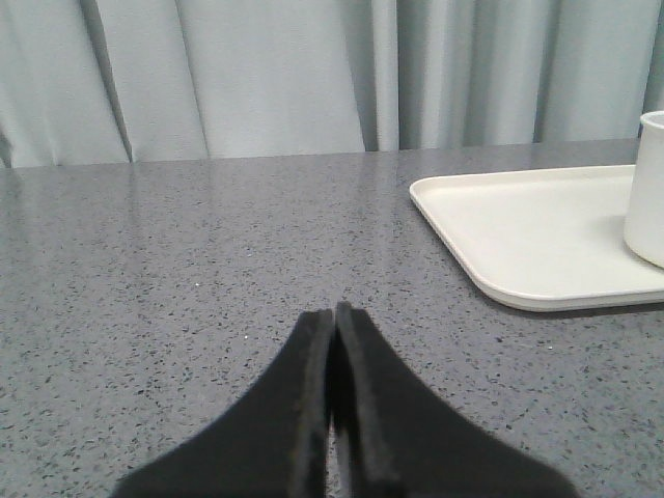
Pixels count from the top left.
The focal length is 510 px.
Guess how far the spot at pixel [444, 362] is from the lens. It's about 24.4 cm away.
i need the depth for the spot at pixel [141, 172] 55.3 cm, roughly.
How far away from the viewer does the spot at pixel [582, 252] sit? About 34.5 cm.
